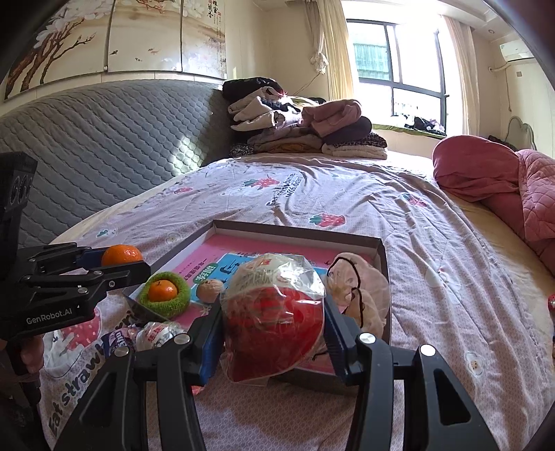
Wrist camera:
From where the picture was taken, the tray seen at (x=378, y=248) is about 11.6 in away.
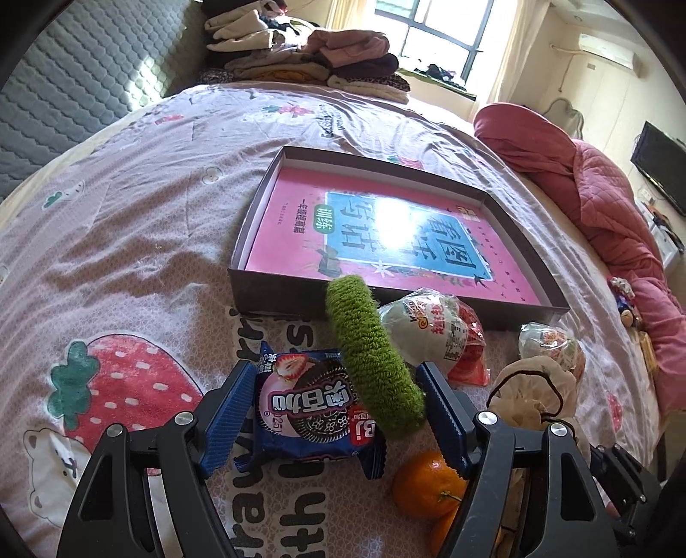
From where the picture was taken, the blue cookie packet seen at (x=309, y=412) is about 4.2 in away.
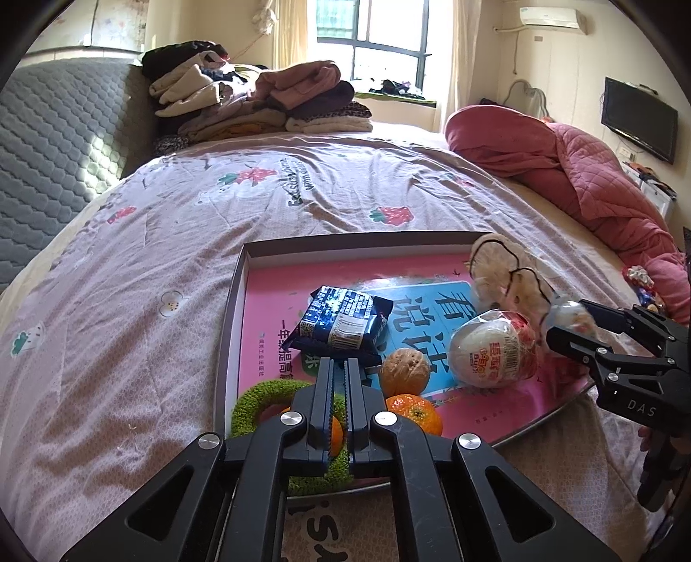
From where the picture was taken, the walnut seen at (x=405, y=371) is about 6.0 in away.
